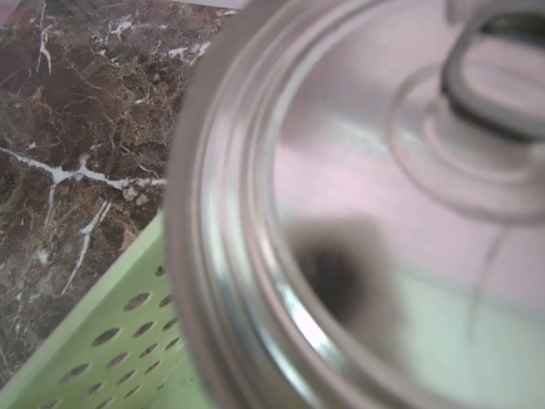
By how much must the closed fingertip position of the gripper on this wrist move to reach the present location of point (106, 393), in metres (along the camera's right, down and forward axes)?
(-0.083, 0.030, 0.015)

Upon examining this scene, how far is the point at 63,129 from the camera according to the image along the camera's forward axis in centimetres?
23.9

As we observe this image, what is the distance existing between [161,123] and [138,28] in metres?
0.126

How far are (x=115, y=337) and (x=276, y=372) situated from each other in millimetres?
75

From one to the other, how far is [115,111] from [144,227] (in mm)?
118

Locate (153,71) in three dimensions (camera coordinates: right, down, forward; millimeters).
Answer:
(-113, -118, 227)

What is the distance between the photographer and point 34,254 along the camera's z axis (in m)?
0.203

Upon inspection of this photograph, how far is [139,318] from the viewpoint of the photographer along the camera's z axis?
0.315 ft

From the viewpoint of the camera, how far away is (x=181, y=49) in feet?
0.740

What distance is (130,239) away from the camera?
18.0 centimetres

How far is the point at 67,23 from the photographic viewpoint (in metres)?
0.293

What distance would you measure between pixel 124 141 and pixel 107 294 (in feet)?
0.565

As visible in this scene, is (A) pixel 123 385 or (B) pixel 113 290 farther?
(A) pixel 123 385

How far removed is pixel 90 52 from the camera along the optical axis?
10.38 inches

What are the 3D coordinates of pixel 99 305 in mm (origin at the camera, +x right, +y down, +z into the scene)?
(-56, 30, 78)

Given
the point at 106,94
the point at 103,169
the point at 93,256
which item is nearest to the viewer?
the point at 93,256

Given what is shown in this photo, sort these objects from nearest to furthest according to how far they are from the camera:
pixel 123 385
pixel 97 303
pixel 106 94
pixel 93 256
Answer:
pixel 97 303 < pixel 123 385 < pixel 93 256 < pixel 106 94

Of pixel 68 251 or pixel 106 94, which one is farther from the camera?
pixel 106 94

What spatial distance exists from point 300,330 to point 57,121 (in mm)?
311

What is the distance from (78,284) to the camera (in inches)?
7.17

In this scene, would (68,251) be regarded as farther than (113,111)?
No

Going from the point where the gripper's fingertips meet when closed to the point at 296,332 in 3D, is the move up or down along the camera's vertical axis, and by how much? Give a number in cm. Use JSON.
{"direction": "up", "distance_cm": 2.3}

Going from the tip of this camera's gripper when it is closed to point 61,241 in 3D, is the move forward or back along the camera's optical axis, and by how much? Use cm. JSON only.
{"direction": "forward", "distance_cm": 10.4}

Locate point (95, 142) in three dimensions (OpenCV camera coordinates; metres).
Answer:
(-0.160, -0.052, 0.221)

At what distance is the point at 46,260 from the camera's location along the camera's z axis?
0.197 meters

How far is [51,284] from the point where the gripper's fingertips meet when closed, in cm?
20.0

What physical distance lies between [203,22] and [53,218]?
8.41 inches
